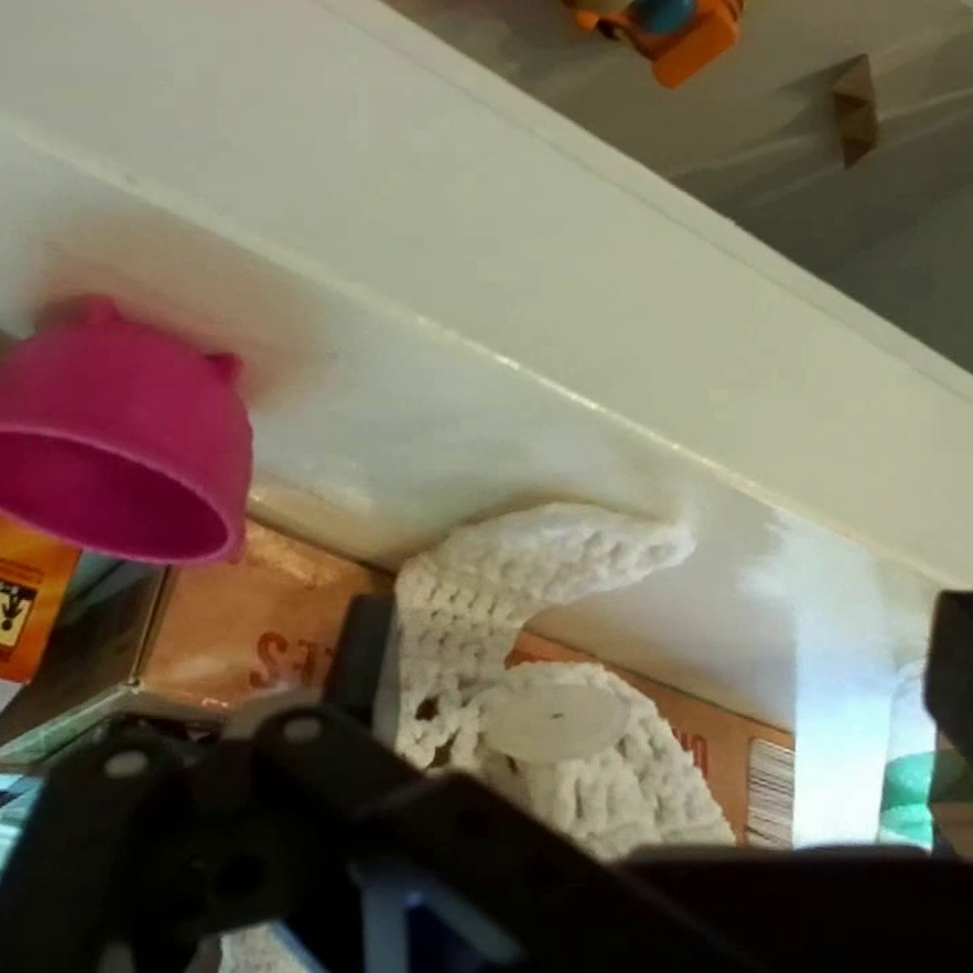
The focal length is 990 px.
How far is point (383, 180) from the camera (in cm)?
18.9
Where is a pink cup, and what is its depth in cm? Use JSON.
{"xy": [102, 441], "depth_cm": 17.2}
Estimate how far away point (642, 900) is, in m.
0.079
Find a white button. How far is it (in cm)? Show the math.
Position in the image: (552, 725)
Edges: (484, 723), (627, 723)
Size in pixels = 627 − 484 = 143 px
Actual size ≈ 3.5 cm
Distance from the camera = focal length × actual size / size in pixels = 990 × 3.5 / 143 = 24.2 cm
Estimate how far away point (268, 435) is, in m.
0.233
